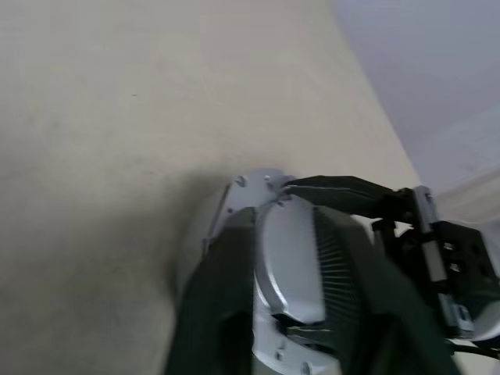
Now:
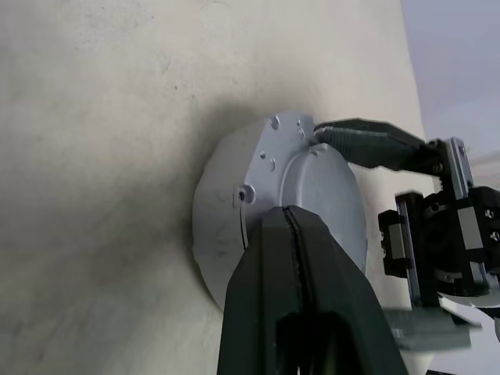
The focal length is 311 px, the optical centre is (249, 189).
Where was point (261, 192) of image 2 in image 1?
moved
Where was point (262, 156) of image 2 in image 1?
moved
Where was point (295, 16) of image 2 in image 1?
[265, 103]
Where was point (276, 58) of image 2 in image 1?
[254, 143]
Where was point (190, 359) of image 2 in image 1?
out of view
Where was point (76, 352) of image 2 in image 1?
out of view
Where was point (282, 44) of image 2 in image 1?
[257, 130]
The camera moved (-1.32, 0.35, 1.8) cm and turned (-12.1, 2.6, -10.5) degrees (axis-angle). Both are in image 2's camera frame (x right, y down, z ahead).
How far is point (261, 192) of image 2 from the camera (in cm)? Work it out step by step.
In image 1: it moved, so can't triangulate
Depth by eye ≈ 10.3 cm
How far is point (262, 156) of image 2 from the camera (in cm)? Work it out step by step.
In image 1: it moved, so can't triangulate
Depth by eye ≈ 10.9 cm
